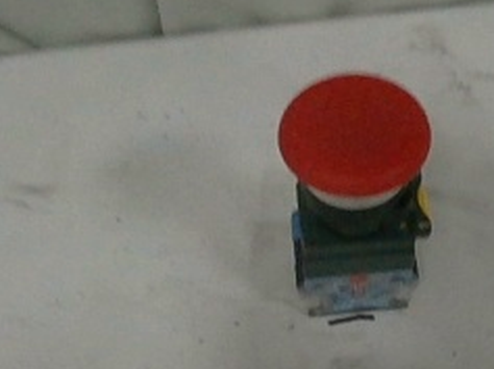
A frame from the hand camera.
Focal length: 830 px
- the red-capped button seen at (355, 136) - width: 3.7 cm.
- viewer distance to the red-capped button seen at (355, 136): 20.6 cm.
